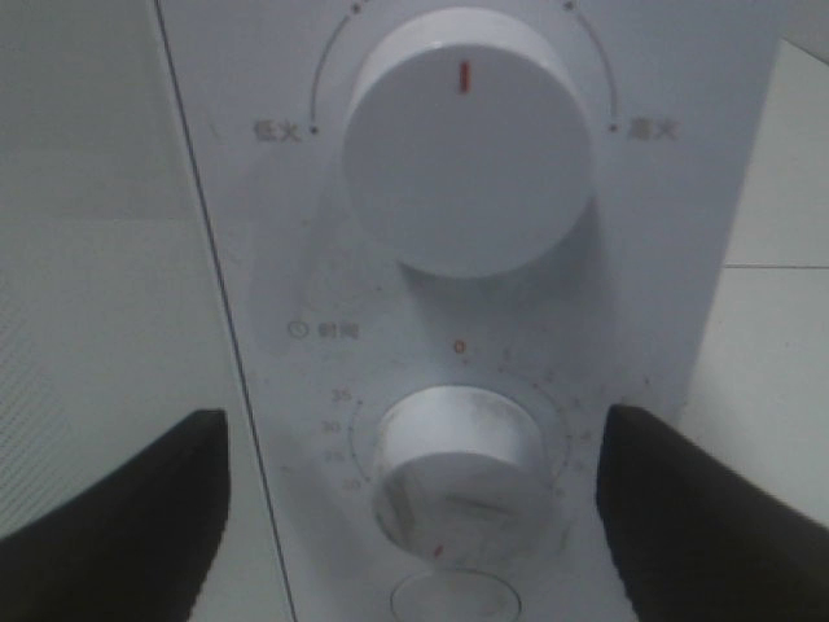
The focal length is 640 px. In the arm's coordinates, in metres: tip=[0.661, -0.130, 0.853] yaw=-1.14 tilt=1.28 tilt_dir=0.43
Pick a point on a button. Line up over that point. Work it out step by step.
Button: pixel (456, 603)
Where the gripper would land: (413, 489)
Error right in the image ≈ 0.013 m
Error up in the image ≈ 0.013 m, ignoring height (the point only appears below the landing spot because of the viewpoint)
Image right, in the arm's axes = (cos(yaw), sin(yaw)) = (cos(-1.14), sin(-1.14)) = (0.418, -0.909)
Image up, in the arm's axes = (-sin(yaw), cos(yaw)) = (0.909, 0.418)
Move = error right * image right + error up * image up = 0.013 * (0.418, -0.909) + 0.013 * (0.909, 0.418) = (0.017, -0.006) m
New position = tip + move = (0.661, -0.130) + (0.017, -0.006) = (0.678, -0.136) m
Length of the move = sqrt(0.017^2 + (-0.006)^2) = 0.018 m
Lined up before moving (within 0.02 m)? 0.018 < 0.02, so yes
